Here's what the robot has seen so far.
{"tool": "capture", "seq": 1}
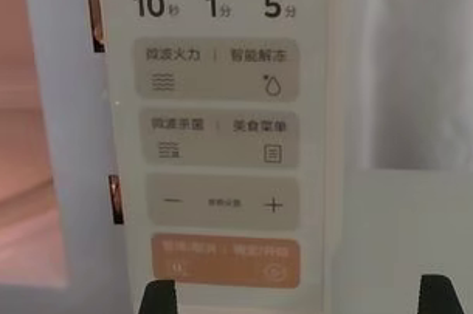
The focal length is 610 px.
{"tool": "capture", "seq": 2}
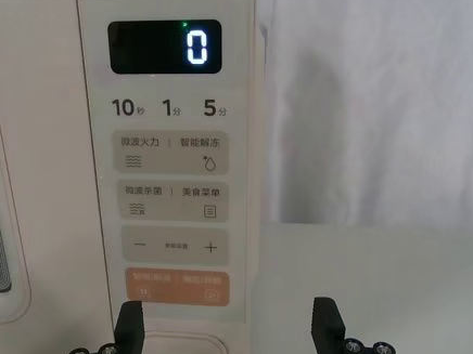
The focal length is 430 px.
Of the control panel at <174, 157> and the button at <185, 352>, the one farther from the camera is the button.
